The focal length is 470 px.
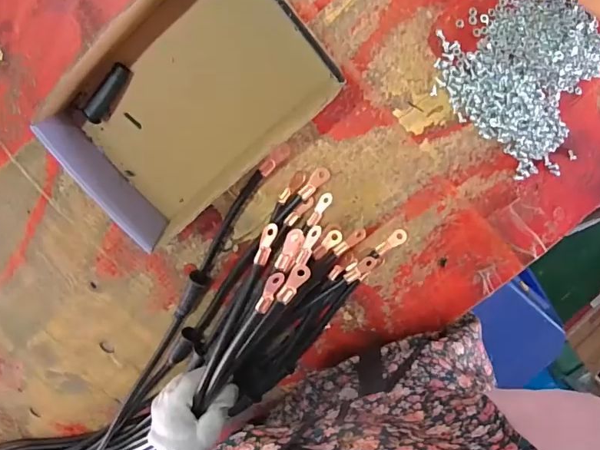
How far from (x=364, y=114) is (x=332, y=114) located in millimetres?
31

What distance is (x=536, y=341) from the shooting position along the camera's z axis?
76.2cm

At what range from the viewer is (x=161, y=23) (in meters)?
0.397

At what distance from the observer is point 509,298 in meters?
0.767

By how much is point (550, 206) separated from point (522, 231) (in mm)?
43

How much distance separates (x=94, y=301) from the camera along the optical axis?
0.521 metres

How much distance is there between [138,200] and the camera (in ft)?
1.487

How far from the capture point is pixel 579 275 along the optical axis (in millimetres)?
1352

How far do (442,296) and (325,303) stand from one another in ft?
0.439

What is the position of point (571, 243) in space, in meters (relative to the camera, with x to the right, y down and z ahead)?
(0.833, 0.078, 1.289)

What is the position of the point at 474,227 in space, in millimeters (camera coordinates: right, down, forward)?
(187, 5, 483)

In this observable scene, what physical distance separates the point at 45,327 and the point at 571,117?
67.7 cm

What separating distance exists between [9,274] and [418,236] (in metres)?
0.493

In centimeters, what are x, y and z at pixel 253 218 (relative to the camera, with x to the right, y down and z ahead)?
(-4.7, -0.6, 47.7)

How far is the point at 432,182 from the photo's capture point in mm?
464

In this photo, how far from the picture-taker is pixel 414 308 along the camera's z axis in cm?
52.5

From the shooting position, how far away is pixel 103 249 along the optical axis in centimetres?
49.9
